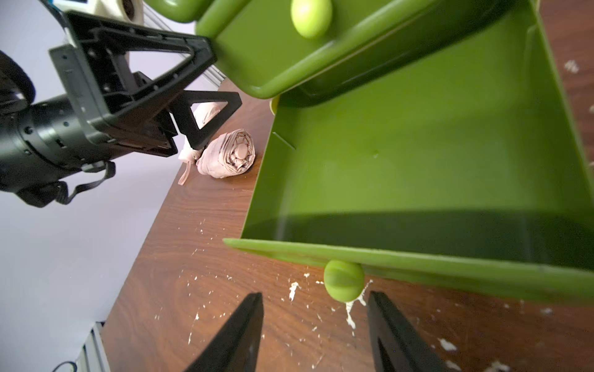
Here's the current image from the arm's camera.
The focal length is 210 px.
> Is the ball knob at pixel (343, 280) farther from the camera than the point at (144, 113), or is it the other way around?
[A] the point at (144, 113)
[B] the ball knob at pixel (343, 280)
A
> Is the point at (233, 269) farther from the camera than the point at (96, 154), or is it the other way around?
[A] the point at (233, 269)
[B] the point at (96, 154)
A
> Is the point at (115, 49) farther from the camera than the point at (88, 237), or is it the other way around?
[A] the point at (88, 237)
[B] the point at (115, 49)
A
